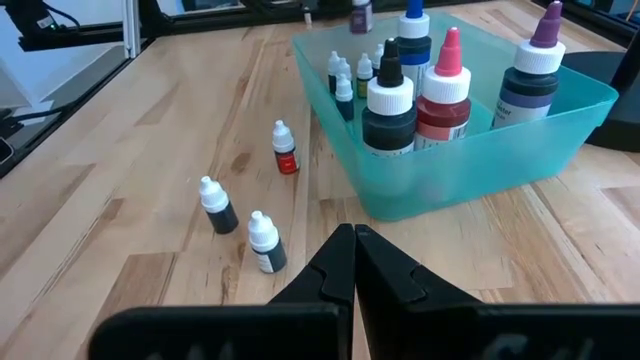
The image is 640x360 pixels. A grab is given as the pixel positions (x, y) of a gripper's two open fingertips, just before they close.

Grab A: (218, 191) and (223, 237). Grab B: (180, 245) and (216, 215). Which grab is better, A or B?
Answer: A

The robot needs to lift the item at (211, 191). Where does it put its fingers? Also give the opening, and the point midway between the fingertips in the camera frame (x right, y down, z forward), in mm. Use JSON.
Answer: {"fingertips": [[201, 211], [242, 212]], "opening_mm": 32, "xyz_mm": [-77, 22, 241]}

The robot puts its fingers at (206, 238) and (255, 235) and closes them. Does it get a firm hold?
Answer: No

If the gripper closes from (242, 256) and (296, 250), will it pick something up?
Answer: Yes

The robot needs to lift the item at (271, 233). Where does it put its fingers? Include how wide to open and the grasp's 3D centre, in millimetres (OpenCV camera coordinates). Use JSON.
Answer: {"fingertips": [[239, 264], [297, 241]], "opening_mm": 40, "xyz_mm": [-37, 46, 212]}

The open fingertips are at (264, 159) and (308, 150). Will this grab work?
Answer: Yes

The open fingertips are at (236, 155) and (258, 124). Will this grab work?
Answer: No

